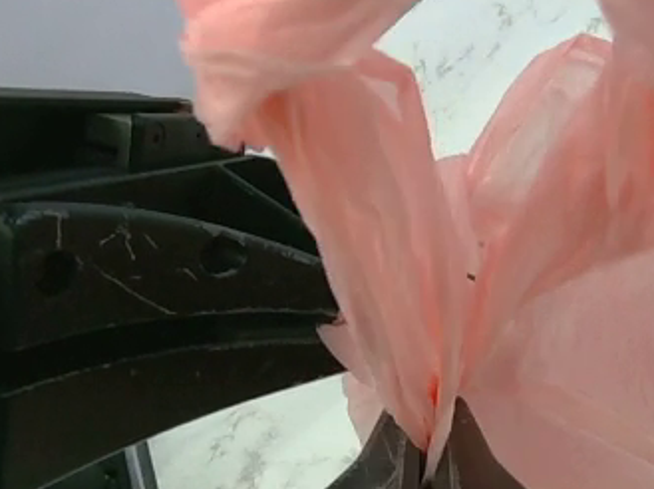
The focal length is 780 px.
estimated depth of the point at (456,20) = 0.69 m
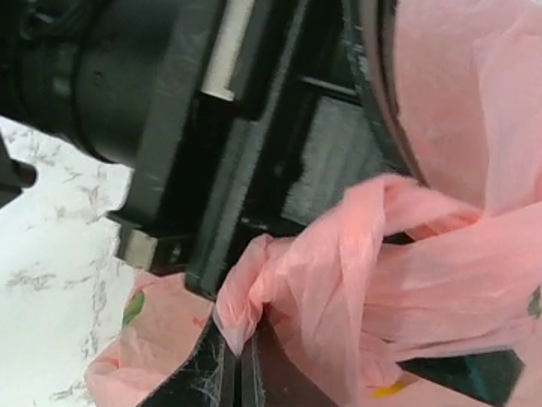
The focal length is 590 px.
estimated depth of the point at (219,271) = 0.15 m
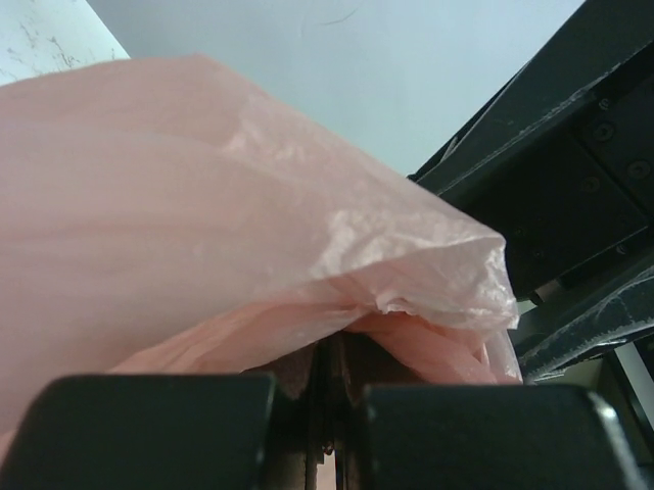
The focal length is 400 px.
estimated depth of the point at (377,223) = 0.08 m
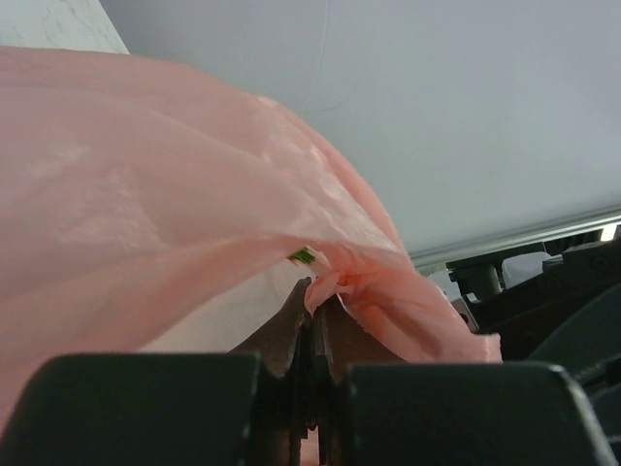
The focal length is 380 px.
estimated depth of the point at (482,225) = 0.81 m
